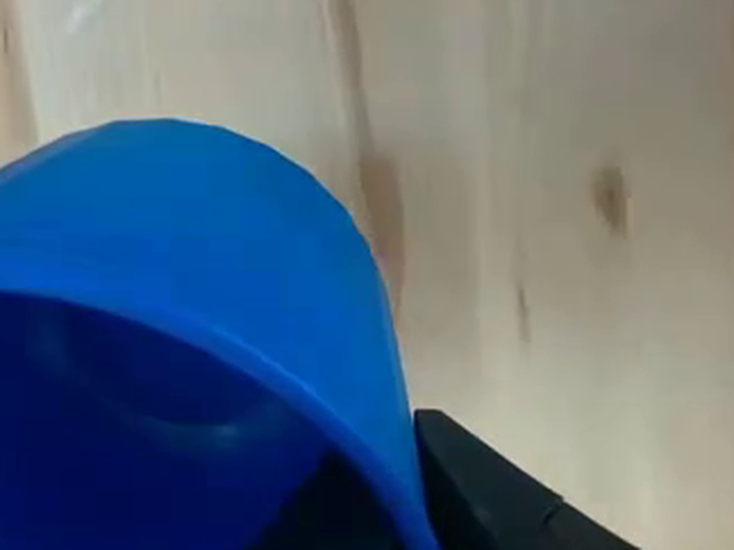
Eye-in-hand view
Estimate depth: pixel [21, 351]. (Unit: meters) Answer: ~0.134 metres
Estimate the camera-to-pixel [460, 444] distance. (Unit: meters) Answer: ~0.092 metres
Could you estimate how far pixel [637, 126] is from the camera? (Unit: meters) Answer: ~0.213 metres
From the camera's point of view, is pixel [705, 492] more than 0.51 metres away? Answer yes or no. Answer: No
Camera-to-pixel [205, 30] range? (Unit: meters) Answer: ~0.222 metres
